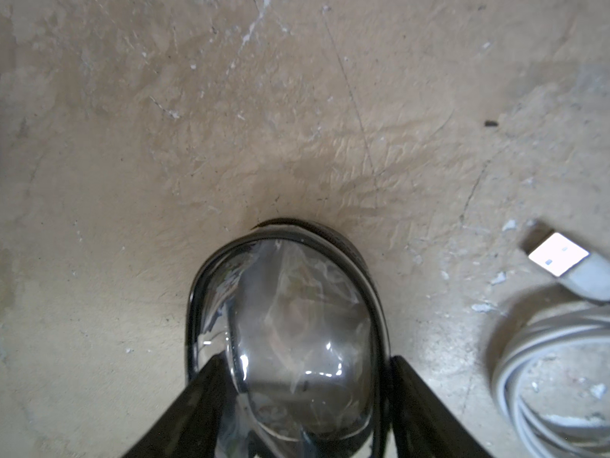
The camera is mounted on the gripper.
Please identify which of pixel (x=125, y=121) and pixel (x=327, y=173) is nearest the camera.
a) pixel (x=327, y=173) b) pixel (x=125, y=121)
a
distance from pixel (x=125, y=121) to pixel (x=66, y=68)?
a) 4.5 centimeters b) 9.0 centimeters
a
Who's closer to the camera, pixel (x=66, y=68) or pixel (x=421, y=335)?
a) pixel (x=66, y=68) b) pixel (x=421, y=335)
b
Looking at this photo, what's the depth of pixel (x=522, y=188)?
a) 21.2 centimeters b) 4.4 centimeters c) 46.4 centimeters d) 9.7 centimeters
d
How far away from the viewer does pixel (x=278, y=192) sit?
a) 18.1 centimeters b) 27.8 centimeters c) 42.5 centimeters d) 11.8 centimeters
d
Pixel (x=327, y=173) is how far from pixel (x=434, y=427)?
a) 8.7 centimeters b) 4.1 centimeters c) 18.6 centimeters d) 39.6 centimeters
a
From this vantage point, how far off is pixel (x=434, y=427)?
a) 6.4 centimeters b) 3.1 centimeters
a
